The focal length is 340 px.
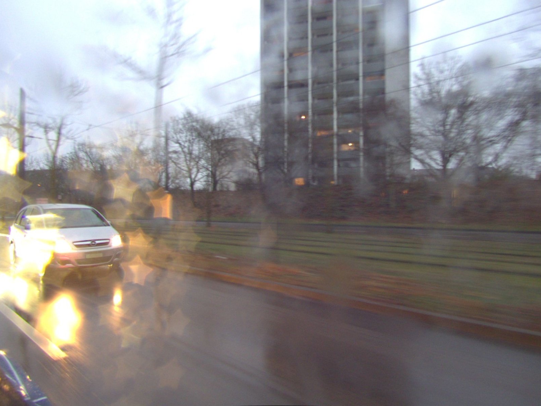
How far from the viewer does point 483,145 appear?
24.3m

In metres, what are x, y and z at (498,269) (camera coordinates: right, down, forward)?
(4.67, 1.32, 6.78)

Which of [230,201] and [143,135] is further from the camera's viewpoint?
[230,201]

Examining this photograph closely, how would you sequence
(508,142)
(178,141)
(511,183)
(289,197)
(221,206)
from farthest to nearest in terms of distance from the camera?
(178,141)
(221,206)
(289,197)
(508,142)
(511,183)

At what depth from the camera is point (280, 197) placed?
37.3 meters

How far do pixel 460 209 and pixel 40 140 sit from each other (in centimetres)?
2800

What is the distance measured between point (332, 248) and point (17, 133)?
25162 mm

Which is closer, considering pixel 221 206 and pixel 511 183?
pixel 511 183

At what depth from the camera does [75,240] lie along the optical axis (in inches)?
326

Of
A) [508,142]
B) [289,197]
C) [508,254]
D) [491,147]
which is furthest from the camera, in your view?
[289,197]

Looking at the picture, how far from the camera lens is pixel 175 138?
45.4 m

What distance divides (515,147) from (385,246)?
1988 cm

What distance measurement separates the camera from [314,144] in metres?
35.2

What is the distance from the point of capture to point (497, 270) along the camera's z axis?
674 cm

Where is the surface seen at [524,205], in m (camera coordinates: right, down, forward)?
(16.22, 0.18, 21.11)

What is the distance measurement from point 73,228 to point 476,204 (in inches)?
960

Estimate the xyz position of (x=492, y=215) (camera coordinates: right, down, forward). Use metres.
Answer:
(14.39, 0.79, 21.42)

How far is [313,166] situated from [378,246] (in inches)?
1056

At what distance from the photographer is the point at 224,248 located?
11440 millimetres

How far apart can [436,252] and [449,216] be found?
15572 mm

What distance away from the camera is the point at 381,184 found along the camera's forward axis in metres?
31.1

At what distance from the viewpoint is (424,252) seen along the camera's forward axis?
32.2ft
